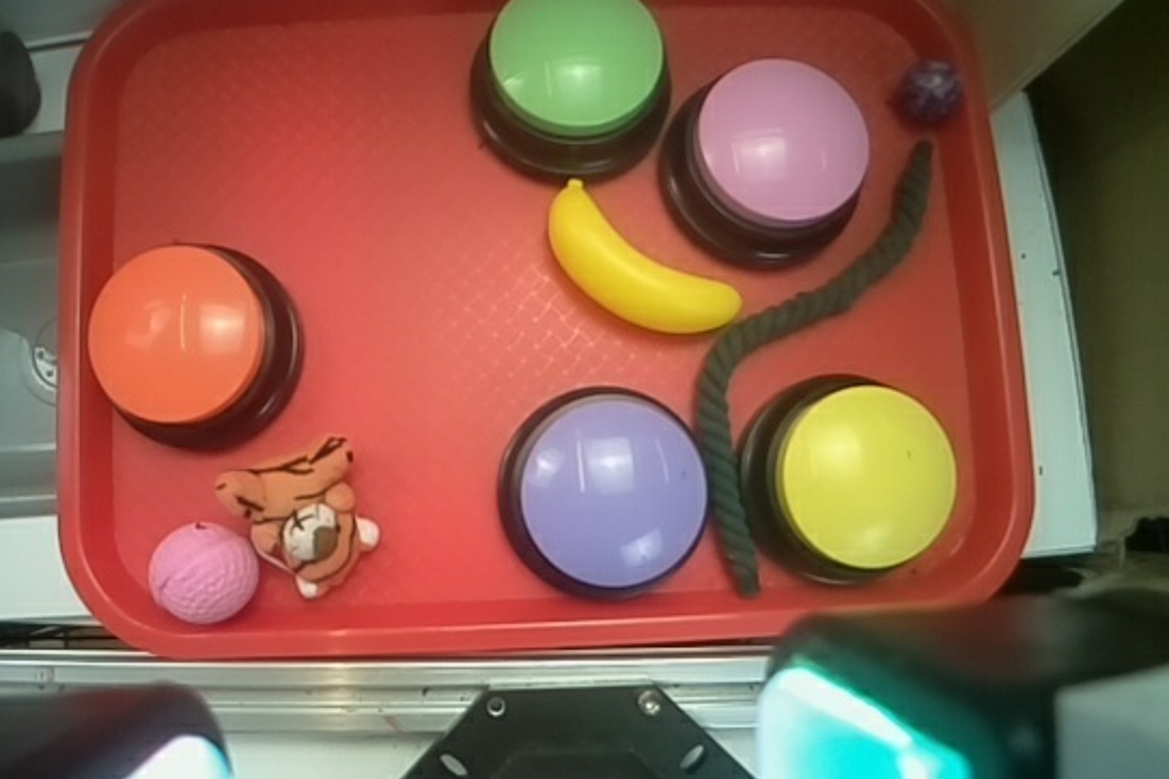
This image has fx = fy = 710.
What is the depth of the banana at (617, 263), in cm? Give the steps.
Actual size: about 8.2 cm
Edge pixels: (549, 216), (714, 330)
Apparent size = sqrt((714 - 549)^2 + (330 - 216)^2) = 201 px
Distance from the camera = focal length * actual size / apparent size = 710 * 8.2 / 201 = 29.0 cm
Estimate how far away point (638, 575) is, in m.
0.27
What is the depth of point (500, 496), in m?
0.29
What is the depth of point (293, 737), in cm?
28.6
